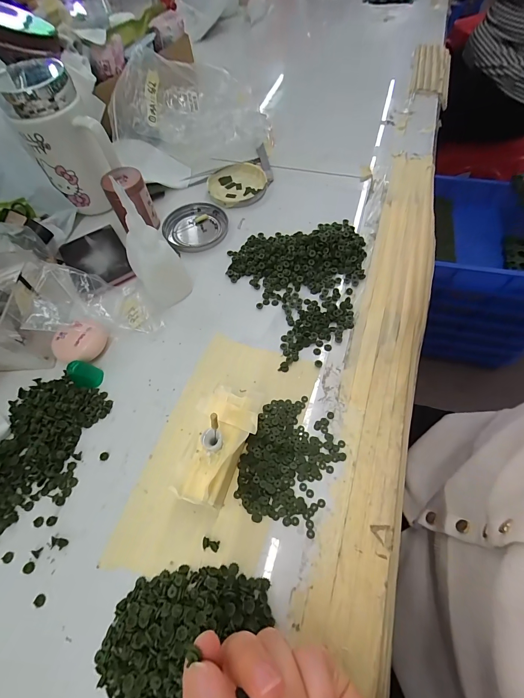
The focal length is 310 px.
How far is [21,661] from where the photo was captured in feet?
0.65

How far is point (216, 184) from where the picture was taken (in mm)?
429

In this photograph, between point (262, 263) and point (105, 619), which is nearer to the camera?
point (105, 619)

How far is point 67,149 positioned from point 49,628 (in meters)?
0.43

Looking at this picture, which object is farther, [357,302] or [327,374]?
[357,302]

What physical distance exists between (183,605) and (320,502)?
0.368 feet

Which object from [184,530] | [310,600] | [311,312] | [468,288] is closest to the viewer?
[310,600]

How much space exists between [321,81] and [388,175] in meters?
0.83

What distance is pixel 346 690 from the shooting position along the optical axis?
0.15 metres

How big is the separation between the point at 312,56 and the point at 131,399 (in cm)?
112.7

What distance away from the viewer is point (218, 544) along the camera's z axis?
22.4 cm

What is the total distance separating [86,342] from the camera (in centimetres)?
29.5

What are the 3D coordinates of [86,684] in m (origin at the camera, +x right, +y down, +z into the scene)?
(-0.108, 0.207, 0.192)

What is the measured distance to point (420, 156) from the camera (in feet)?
1.44

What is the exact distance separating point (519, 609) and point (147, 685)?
217mm

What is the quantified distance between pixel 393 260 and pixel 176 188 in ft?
1.00

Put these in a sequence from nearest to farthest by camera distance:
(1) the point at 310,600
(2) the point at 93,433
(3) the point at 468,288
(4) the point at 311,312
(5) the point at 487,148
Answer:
(1) the point at 310,600 → (2) the point at 93,433 → (4) the point at 311,312 → (3) the point at 468,288 → (5) the point at 487,148

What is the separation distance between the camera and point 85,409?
0.28m

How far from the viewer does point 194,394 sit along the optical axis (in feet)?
0.93

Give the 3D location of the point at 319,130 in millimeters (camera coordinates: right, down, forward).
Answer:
(222, -850, 1210)

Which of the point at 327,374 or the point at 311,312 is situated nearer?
the point at 327,374

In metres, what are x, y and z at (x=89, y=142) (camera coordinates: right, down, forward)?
(-0.187, -0.225, 0.338)

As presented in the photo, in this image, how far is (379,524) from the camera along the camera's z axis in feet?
0.74
